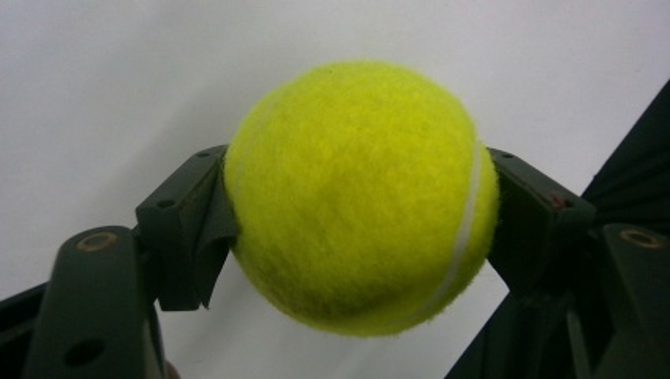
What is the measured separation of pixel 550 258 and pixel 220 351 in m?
0.144

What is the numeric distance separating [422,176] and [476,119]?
0.446 ft

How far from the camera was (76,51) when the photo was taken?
0.423 ft

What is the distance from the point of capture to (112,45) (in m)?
0.132

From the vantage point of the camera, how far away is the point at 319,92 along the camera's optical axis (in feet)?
0.206

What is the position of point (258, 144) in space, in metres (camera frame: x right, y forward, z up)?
(-0.014, 0.064, 0.008)

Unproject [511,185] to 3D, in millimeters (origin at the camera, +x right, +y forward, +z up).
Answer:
(37, 73, 1)

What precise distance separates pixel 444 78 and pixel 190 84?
117 mm

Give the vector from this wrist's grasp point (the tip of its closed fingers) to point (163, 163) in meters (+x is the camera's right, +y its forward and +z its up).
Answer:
(-0.076, 0.033, 0.006)

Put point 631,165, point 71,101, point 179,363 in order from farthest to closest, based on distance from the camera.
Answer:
point 631,165, point 179,363, point 71,101

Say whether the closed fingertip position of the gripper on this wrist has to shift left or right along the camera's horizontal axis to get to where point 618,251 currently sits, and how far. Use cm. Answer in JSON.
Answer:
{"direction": "right", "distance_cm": 4.0}

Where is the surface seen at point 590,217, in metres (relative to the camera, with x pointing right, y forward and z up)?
(0.045, 0.061, -0.005)

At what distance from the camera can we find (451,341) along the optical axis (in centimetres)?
18.6

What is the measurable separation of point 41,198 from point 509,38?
0.222m

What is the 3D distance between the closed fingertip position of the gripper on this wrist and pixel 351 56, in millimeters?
73

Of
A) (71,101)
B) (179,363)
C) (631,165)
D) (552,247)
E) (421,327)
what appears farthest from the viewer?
(631,165)

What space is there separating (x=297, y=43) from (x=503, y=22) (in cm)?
10.6

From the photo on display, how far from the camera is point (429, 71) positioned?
0.165 meters

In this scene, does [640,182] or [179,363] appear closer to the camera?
[179,363]

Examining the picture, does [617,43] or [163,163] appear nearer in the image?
[163,163]

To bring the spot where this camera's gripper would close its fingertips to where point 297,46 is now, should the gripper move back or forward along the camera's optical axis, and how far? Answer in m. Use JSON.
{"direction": "forward", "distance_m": 0.041}

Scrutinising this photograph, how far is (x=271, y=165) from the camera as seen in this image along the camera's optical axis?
0.060 meters

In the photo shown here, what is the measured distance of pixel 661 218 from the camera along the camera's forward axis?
247 millimetres

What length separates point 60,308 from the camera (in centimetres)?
4.6

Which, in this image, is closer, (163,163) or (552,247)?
(552,247)

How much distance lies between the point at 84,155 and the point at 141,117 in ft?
0.085

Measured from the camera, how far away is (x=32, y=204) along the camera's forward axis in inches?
5.16
